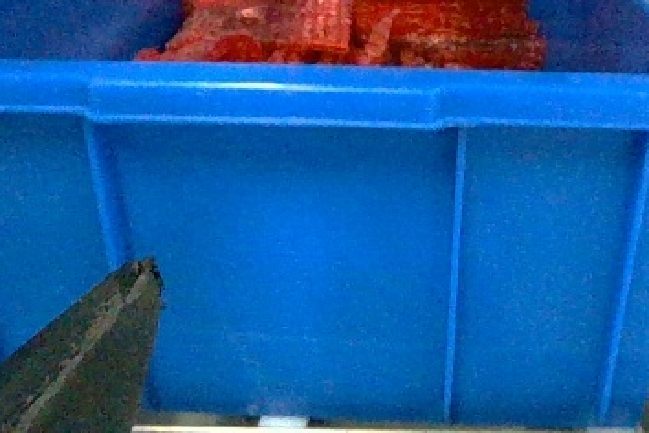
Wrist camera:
1. Horizontal alignment with the blue bin located at x=384, y=244 requires moving which way, left or right?
From what I can see, left.
2. How far away from the viewer does the blue bin located at x=384, y=244 sit? Report lengths in centimetres.
I'd estimate 28.1 centimeters.
